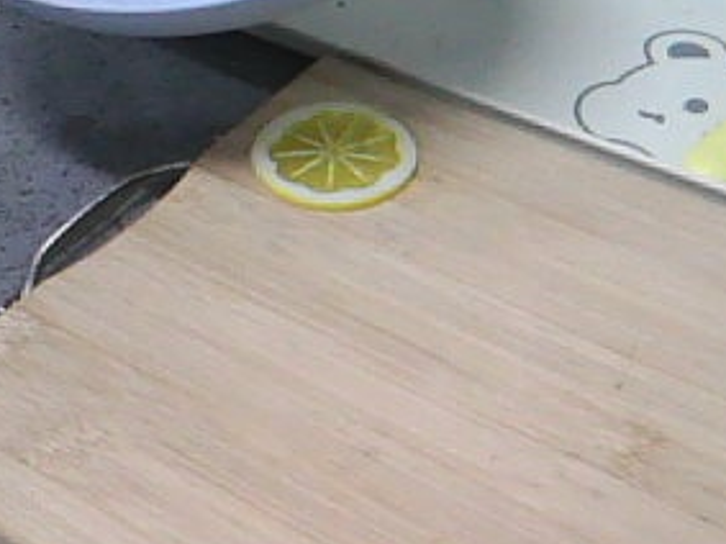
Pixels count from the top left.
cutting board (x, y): [570, 434]
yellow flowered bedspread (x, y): Yellow flowered bedspread not found.
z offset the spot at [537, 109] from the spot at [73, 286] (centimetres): 10.5
